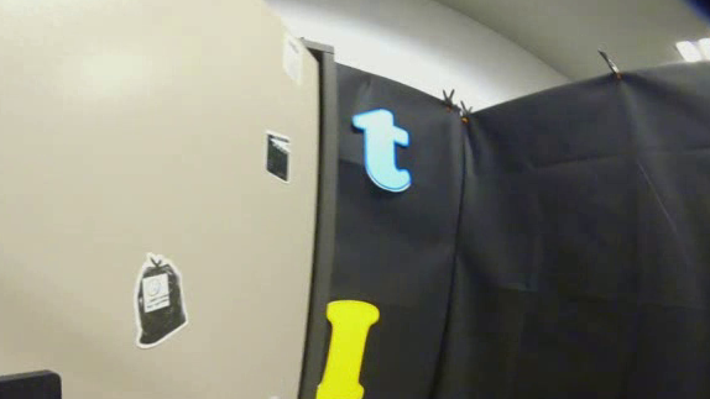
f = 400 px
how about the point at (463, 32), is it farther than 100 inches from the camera no
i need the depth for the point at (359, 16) 51.9 inches
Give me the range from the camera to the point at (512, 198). 44.8 inches
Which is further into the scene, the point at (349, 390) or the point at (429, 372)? the point at (429, 372)
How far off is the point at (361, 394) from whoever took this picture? 37.8 inches
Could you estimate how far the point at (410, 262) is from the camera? 43.9 inches
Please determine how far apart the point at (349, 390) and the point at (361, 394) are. 1.8 inches
